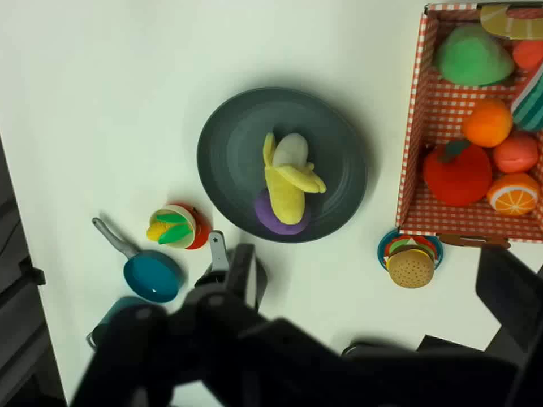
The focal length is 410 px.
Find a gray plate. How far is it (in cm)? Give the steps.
Pixel: (232, 127)
Opposite edges: (196, 156), (368, 173)
Span in pixels = √((368 − 196)² + (173 − 156)²) = 173 px
Actual span ≈ 26.0 cm
Depth = focal length × actual span ÷ span in pixels = 410 × 26.0 ÷ 173 = 61.6 cm
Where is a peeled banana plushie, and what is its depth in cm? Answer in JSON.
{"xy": [286, 189], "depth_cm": 56.1}
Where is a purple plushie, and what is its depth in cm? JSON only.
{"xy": [271, 220], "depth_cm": 61.2}
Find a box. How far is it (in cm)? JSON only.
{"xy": [413, 121], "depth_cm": 46.5}
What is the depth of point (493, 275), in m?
0.147
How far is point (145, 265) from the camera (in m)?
0.814
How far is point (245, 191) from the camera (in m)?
0.669
